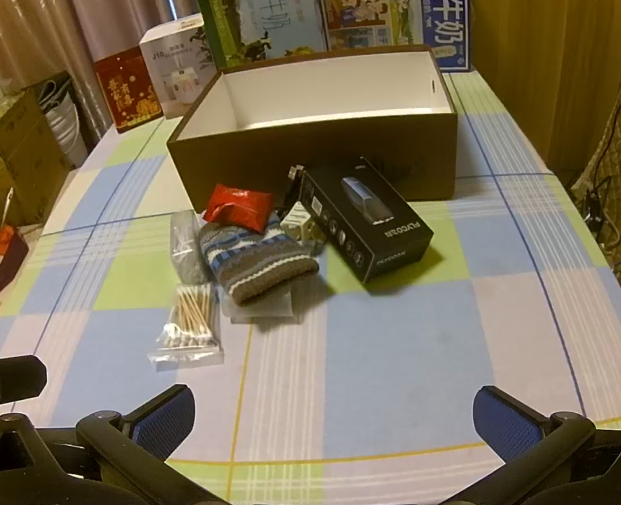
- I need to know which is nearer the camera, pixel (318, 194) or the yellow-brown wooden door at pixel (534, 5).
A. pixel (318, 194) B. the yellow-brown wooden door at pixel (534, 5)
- A. pixel (318, 194)
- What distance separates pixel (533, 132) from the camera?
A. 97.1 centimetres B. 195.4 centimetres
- A. 97.1 centimetres
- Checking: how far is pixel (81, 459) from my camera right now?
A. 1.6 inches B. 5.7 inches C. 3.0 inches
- C. 3.0 inches
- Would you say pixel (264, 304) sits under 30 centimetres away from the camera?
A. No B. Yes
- A. No
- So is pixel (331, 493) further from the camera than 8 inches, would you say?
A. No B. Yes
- B. Yes
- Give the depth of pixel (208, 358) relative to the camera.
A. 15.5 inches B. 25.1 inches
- A. 15.5 inches
